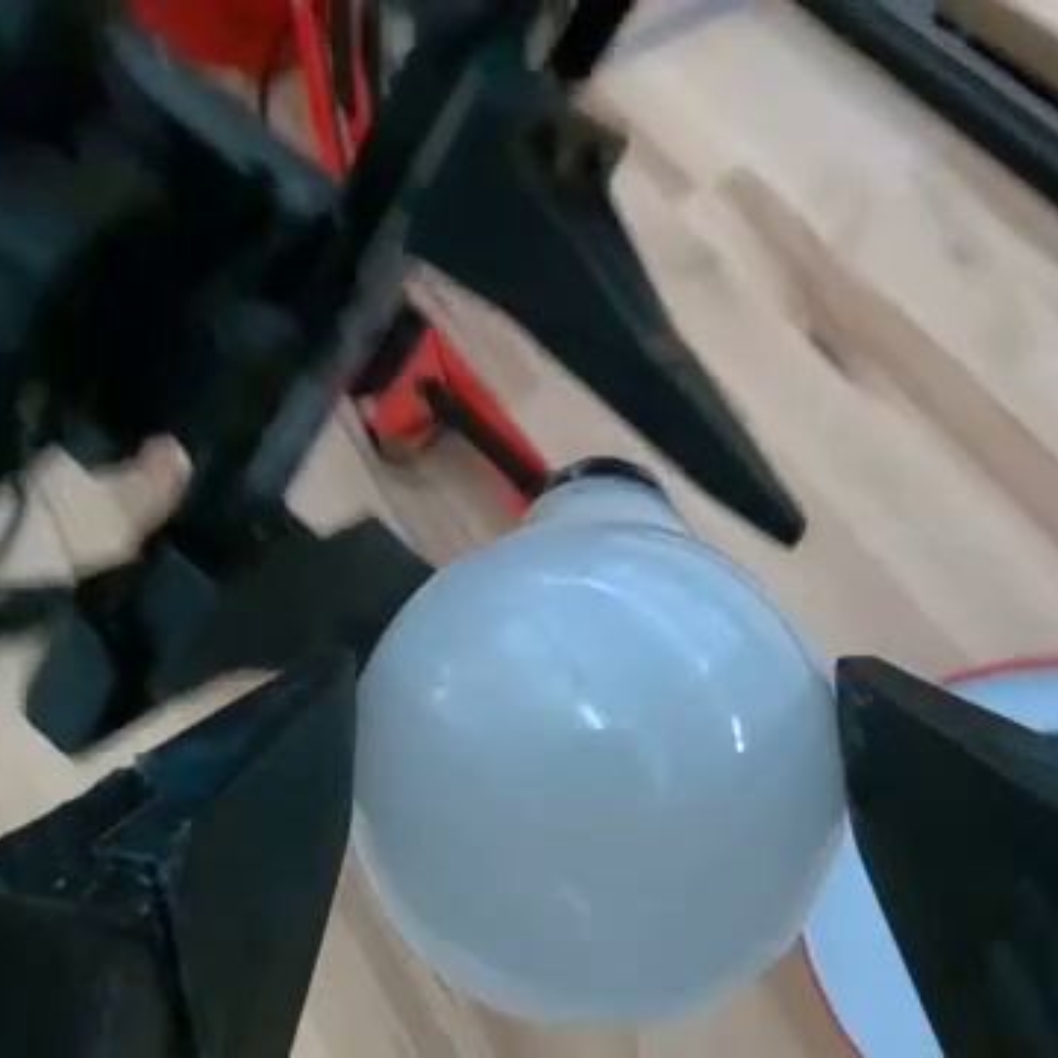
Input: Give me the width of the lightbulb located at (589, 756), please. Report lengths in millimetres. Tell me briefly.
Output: 59 millimeters or so.
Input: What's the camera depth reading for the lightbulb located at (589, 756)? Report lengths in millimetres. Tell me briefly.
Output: Roughly 103 millimeters from the viewpoint.
